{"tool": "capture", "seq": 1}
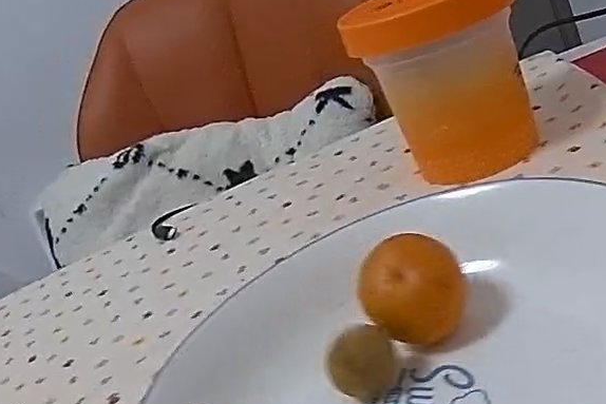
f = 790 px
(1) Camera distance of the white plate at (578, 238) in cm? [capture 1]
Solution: Around 29.5 centimeters.
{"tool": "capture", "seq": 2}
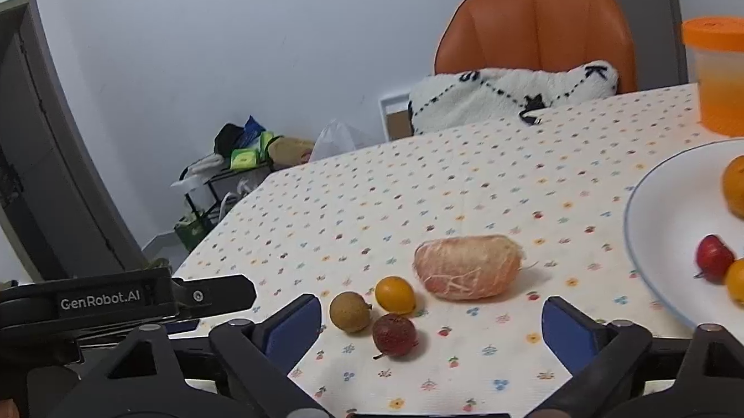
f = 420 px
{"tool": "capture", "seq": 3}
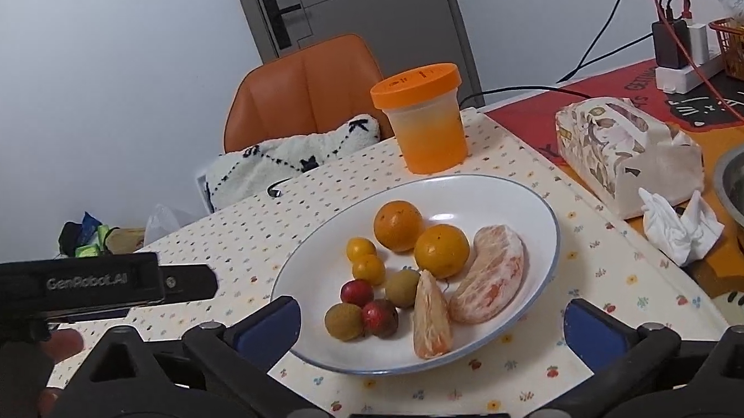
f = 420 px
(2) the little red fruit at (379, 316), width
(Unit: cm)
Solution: Around 2.2 centimeters.
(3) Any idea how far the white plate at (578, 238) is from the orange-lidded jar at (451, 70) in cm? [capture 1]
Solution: Around 15.4 centimeters.
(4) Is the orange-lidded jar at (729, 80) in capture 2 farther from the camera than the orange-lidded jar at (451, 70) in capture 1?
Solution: No.
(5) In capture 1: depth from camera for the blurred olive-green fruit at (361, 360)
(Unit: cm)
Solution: Around 28.4 centimeters.
